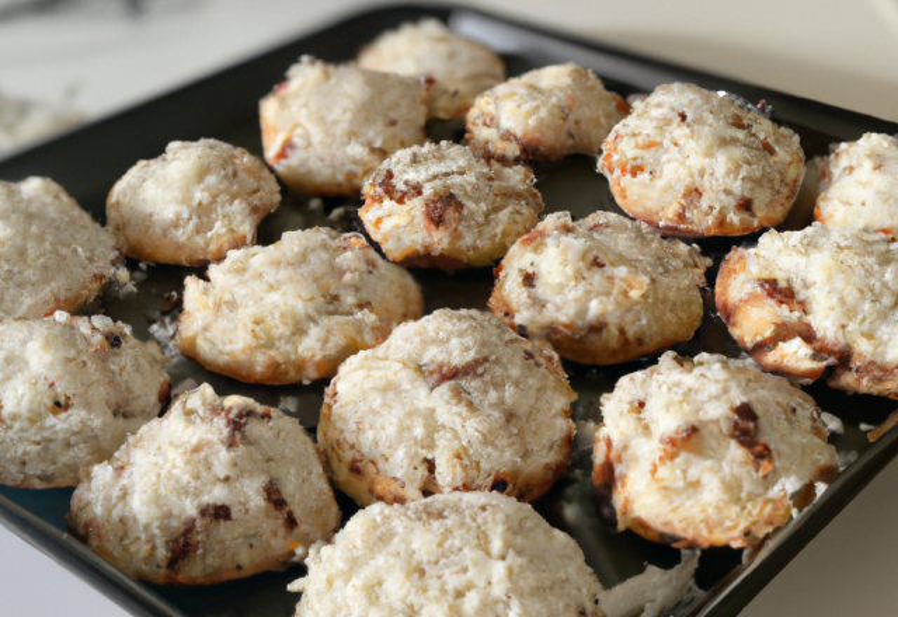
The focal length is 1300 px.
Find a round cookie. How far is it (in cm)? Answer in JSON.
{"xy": [208, 494], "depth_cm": 28.3}
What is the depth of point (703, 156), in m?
0.35
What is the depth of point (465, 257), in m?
0.35
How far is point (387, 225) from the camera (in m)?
0.35
